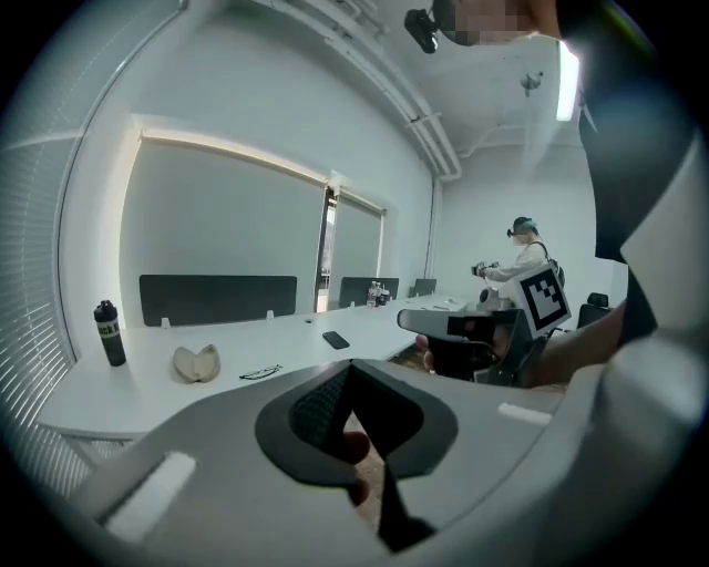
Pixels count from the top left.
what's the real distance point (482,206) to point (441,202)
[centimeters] About 71.0 centimeters, straight-line.
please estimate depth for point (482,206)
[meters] Approximately 2.222 meters.
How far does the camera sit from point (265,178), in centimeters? 91.4 centimeters or so.
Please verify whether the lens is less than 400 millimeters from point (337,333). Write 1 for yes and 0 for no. 0
